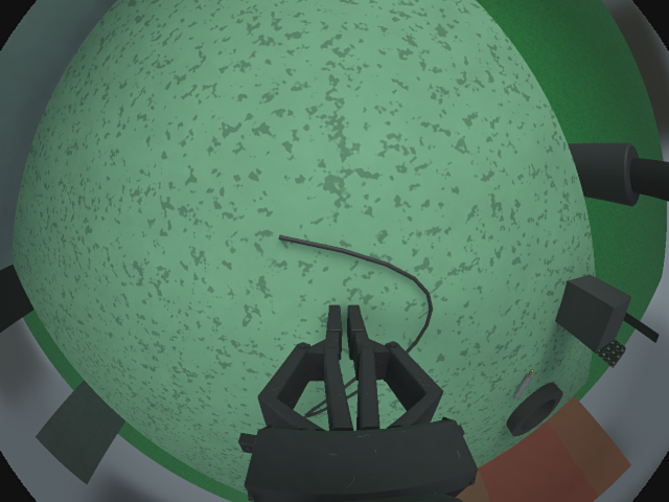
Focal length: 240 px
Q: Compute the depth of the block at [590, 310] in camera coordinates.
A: 14.6 cm.
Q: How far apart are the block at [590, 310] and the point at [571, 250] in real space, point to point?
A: 6.9 cm.
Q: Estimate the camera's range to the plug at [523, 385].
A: 21.8 cm.
